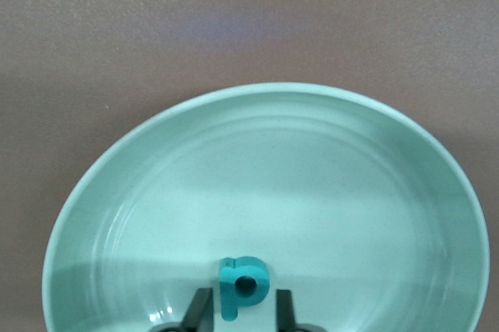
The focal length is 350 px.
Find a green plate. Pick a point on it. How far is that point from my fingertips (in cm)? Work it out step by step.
Where the fingertips would meet: pixel (245, 311), depth ≈ 16.4 cm
Green plate: pixel (313, 180), depth ≈ 15.9 cm
Forward = object depth - fingertip depth = 15.9 - 16.4 = -0.5 cm
Right of the fingertips ≈ 3.1 cm
Down from the fingertips ≈ -6.2 cm
Straight-line distance = √(forward² + right² + down²) = √((-0.5)² + 3.1² + (-6.2)²) = 6.9 cm
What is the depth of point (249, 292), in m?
0.17
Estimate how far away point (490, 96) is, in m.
0.16
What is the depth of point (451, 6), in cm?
14.6
